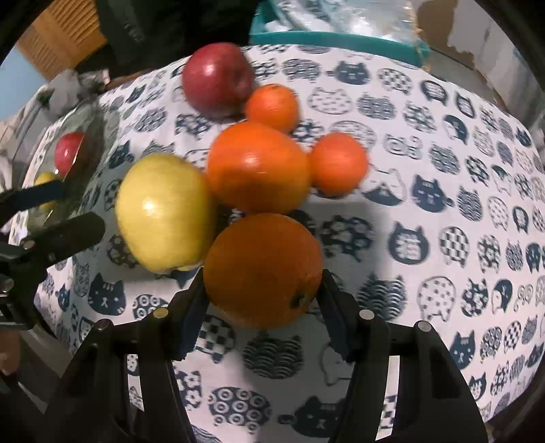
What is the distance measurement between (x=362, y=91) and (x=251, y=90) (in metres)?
0.113

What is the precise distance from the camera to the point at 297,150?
0.110m

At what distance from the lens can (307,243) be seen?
0.309 feet

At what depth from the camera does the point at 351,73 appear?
6.71 inches

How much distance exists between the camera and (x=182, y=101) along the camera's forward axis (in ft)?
0.631

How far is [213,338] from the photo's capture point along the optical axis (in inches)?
5.05

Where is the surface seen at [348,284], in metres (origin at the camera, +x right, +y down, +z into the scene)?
(0.058, 0.044, 0.131)

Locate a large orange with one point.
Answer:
(262, 269)

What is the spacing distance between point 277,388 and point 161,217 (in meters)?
0.128

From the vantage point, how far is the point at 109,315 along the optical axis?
132 millimetres

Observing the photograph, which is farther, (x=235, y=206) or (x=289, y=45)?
(x=289, y=45)

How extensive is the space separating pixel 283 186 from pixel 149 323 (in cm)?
9.1

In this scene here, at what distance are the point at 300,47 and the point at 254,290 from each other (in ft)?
0.841

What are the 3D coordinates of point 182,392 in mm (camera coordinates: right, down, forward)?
(-56, 119, 102)

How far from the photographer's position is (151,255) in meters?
0.107

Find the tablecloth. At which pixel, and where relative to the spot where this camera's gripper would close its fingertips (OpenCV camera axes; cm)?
(443, 239), offset (14.6, -2.1, -0.4)

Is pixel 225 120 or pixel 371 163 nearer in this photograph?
pixel 371 163

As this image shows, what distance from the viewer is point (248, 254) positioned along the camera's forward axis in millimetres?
87

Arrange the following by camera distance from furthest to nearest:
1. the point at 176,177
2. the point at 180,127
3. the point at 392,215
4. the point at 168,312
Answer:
the point at 180,127 > the point at 392,215 > the point at 176,177 > the point at 168,312
